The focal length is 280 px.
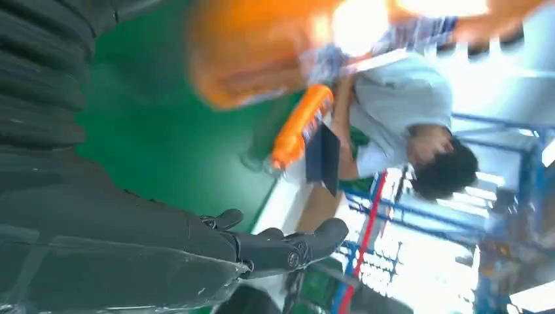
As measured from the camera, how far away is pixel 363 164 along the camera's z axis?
1247mm

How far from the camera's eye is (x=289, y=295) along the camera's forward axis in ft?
3.520

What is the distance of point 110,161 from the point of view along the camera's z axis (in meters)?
0.332

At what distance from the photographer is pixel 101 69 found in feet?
0.987

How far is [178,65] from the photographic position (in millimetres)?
387

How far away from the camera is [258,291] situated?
71.7cm

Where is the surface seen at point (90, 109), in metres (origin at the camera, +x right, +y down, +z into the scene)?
(-0.201, -0.053, 0.301)

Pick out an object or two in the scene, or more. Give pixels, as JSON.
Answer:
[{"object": "held bottle", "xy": [261, 45]}]

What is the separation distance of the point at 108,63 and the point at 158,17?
0.087m

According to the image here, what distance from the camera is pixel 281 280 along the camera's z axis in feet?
3.443

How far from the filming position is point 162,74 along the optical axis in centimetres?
36.8

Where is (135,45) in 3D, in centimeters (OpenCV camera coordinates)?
(-16.5, -13.2, 32.6)
